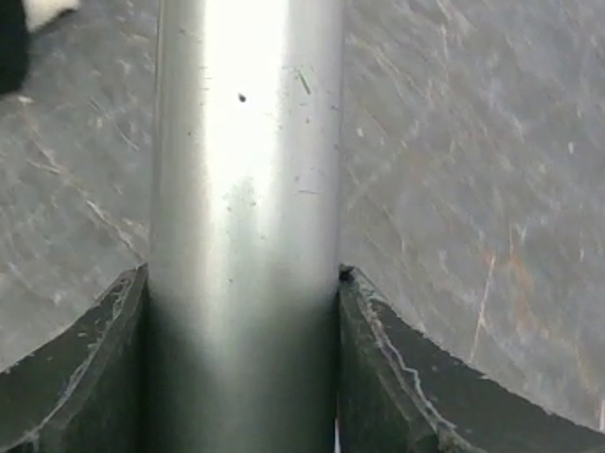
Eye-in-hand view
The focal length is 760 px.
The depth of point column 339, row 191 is 129mm.
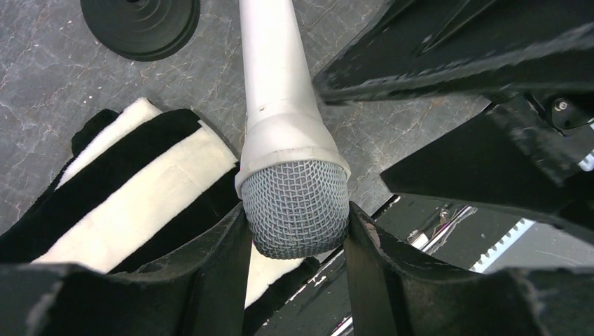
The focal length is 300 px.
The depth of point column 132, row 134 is 272mm.
